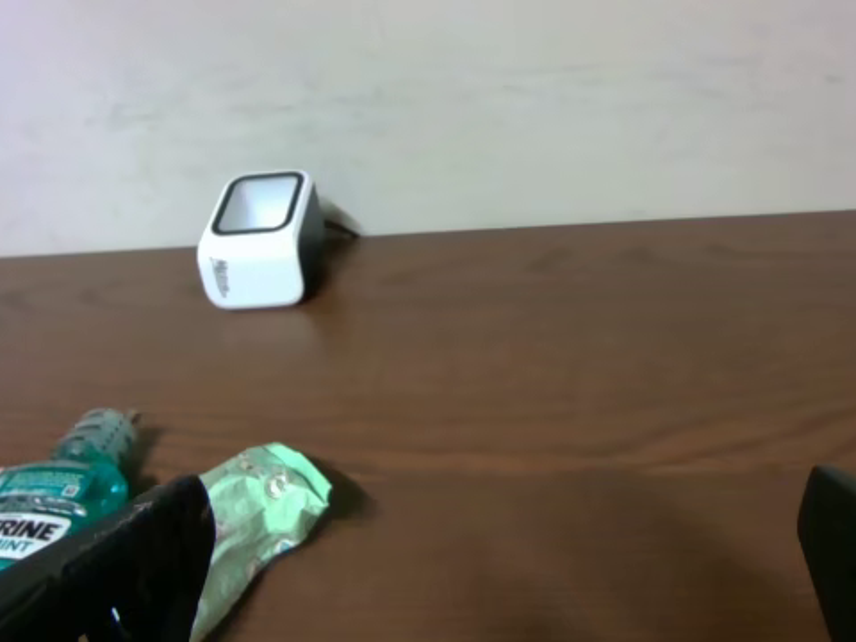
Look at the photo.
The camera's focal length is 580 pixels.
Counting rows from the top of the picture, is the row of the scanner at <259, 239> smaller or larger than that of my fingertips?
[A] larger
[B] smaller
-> [B] smaller
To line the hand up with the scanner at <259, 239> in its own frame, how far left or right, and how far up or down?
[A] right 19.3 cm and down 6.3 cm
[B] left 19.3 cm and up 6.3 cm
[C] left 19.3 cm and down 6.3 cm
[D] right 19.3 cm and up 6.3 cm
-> [C] left 19.3 cm and down 6.3 cm
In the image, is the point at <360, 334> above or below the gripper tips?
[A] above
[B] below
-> [A] above
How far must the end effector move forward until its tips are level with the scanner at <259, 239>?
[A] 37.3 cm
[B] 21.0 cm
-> [A] 37.3 cm
